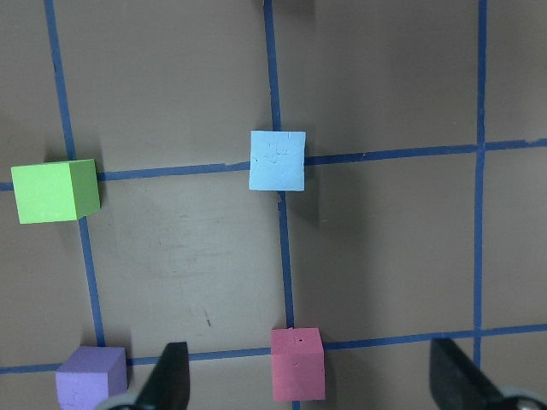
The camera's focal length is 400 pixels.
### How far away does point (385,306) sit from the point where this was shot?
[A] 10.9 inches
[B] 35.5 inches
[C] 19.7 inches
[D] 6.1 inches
[C]

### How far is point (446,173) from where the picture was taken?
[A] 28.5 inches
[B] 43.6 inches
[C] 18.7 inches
[C]

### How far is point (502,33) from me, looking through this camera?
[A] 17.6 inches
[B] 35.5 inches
[A]

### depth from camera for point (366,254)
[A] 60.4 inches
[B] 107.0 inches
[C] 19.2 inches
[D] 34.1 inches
[C]

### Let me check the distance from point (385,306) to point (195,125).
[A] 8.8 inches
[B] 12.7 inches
[B]

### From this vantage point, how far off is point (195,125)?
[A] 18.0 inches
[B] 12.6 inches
[A]

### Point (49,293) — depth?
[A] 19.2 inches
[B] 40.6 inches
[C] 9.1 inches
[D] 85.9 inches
[A]

